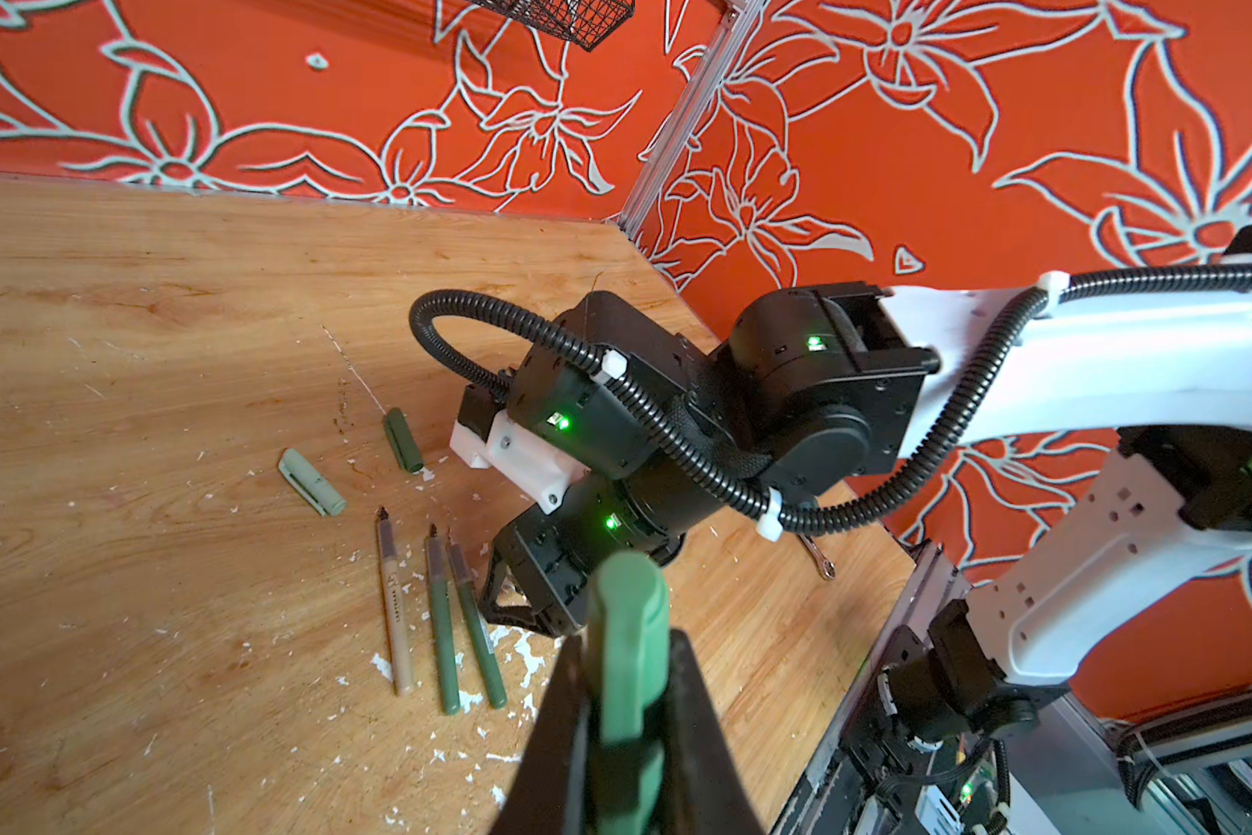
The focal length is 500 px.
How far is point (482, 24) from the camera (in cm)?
59.7
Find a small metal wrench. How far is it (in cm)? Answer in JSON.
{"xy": [818, 556], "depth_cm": 58.8}
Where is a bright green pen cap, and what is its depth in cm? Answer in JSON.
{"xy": [627, 623], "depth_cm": 6.4}
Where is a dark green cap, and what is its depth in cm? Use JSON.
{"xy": [403, 440], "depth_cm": 42.2}
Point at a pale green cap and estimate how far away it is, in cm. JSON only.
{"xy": [309, 481], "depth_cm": 36.3}
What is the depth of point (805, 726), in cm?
43.5
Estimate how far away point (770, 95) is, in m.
0.81
